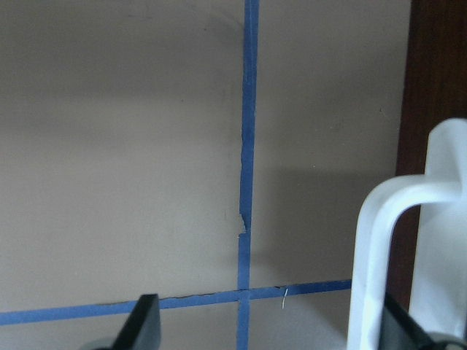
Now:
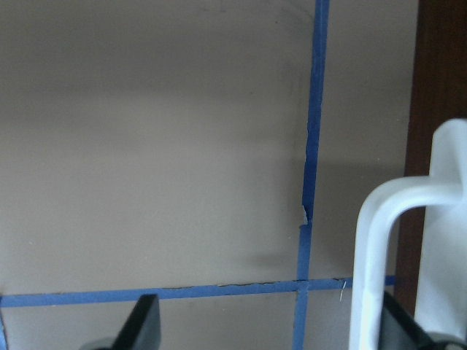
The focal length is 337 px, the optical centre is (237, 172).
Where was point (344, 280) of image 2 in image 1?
[286, 287]
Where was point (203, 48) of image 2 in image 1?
[130, 55]
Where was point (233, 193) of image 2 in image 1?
[168, 203]
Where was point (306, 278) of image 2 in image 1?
[247, 288]
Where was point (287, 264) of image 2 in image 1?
[227, 274]
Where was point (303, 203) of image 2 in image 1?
[240, 212]
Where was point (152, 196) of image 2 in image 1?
[80, 208]
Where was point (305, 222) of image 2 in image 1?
[243, 231]
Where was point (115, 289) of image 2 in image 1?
[44, 307]
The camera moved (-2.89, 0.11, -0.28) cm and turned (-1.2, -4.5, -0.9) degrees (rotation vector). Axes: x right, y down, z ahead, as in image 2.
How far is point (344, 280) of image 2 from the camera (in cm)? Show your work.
Same point in image 1: (286, 287)
Lens distortion: small
Corrected for the turn = (286, 287) rotated by (1.2, 4.5, 0.9) degrees = (311, 282)
Parallax in x = 311 - 344 = -33 px
Pixels from centre = 311 - 237 = 74 px
Depth = (focal length · move right - pixels from centre · move ahead) / parallax = (337 · (-2.89) - 74 · (-0.28)) / (-33) = (-973.93 - (-20.72)) / (-33) = -953.21 / (-33) = 28.9 cm
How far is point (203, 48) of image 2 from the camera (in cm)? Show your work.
Same point in image 1: (130, 55)
Lens distortion: small
Corrected for the turn = (130, 55) rotated by (1.2, 4.5, 0.9) degrees = (160, 48)
Parallax in x = 160 - 203 = -43 px
Pixels from centre = 160 - 237 = -77 px
Depth = (focal length · move right - pixels from centre · move ahead) / parallax = (337 · (-2.89) - (-77) · (-0.28)) / (-43) = (-973.93 - 21.56) / (-43) = -995.49 / (-43) = 23.2 cm
